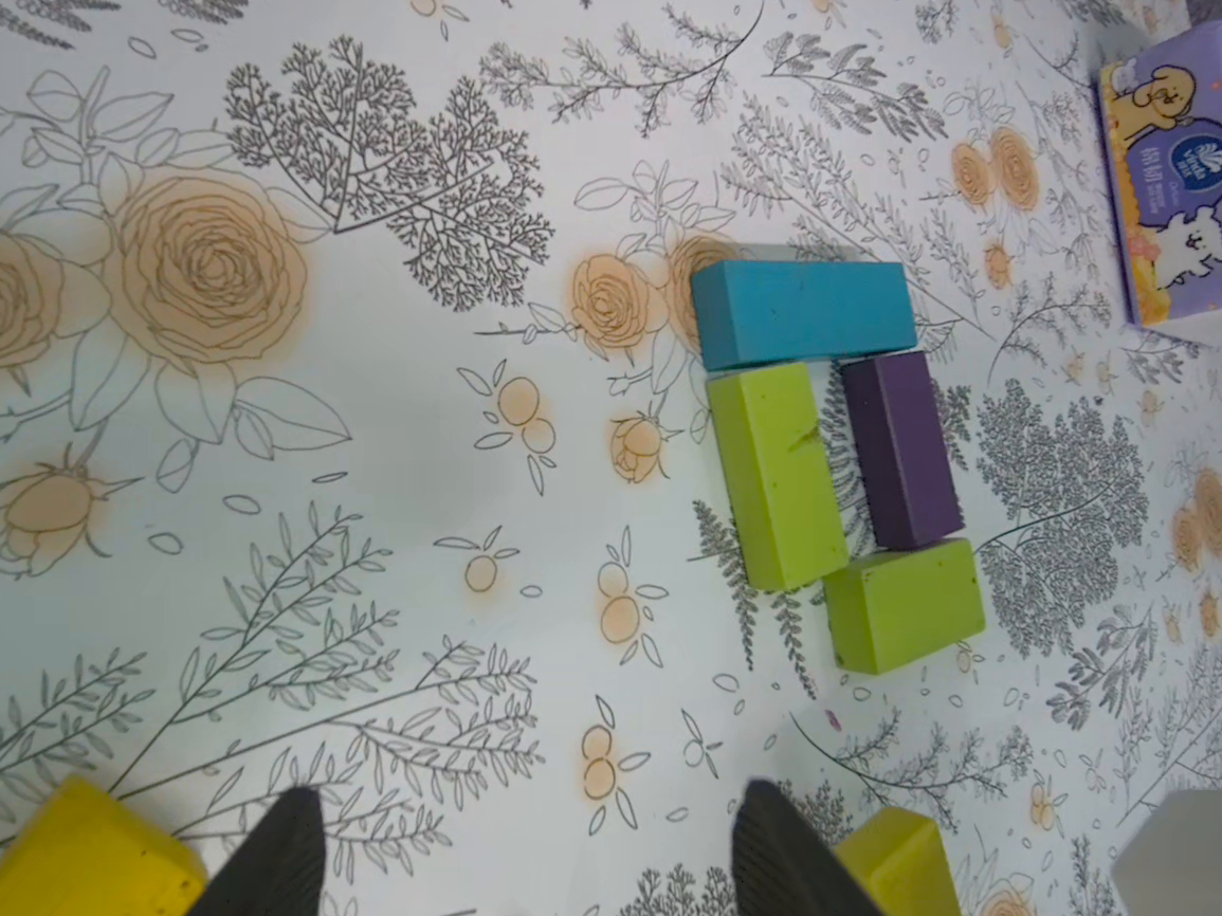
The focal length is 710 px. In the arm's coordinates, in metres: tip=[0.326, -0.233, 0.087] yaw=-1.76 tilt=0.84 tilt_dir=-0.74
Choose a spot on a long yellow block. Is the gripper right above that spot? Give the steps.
Long yellow block: pixel (95, 882)
Going straight down, the gripper lands at: (355, 731)
Gap right in the picture ≈ -0.046 m
Gap up in the picture ≈ -0.015 m
Picture right, in the arm's axes = (cos(yaw), sin(yaw)) = (cos(-1.76), sin(-1.76)) = (-0.188, -0.982)
Picture up, in the arm's axes = (-sin(yaw), cos(yaw)) = (0.982, -0.188)
Move = gap right × picture right + gap up × picture up = -0.046 × (-0.188, -0.982) + (-0.015) × (0.982, -0.188) = (-0.006, 0.048) m
New position = tip + move = (0.326, -0.233) + (-0.006, 0.048) = (0.320, -0.185) m
Distance to move = √((-0.006)² + 0.048²) = 0.048 m
Lined up (within 0.02 m)? 0.048 ≥ 0.02, so no
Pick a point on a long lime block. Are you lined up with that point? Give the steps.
Long lime block: pixel (765, 406)
Going straight down, the gripper lands at: (355, 731)
Gap right in the picture ≈ 0.113 m
Gap up in the picture ≈ 0.077 m
Picture right, in the arm's axes = (cos(yaw), sin(yaw)) = (cos(-1.76), sin(-1.76)) = (-0.188, -0.982)
Picture up, in the arm's axes = (-sin(yaw), cos(yaw)) = (0.982, -0.188)
Move = gap right × picture right + gap up × picture up = 0.113 × (-0.188, -0.982) + 0.077 × (0.982, -0.188) = (0.054, -0.125) m
New position = tip + move = (0.326, -0.233) + (0.054, -0.125) = (0.380, -0.358) m
Distance to move = √(0.054² + (-0.125)²) = 0.136 m
Lined up (within 0.02 m)? 0.136 ≥ 0.02, so no
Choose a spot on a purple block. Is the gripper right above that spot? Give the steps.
Purple block: pixel (892, 406)
Going straight down, the gripper lands at: (355, 731)
Gap right in the picture ≈ 0.173 m
Gap up in the picture ≈ 0.083 m
Picture right, in the arm's axes = (cos(yaw), sin(yaw)) = (cos(-1.76), sin(-1.76)) = (-0.188, -0.982)
Picture up, in the arm's axes = (-sin(yaw), cos(yaw)) = (0.982, -0.188)
Move = gap right × picture right + gap up × picture up = 0.173 × (-0.188, -0.982) + 0.083 × (0.982, -0.188) = (0.049, -0.185) m
New position = tip + move = (0.326, -0.233) + (0.049, -0.185) = (0.375, -0.418) m
Distance to move = √(0.049² + (-0.185)²) = 0.191 m
Lined up (within 0.02 m)? 0.191 ≥ 0.02, so no
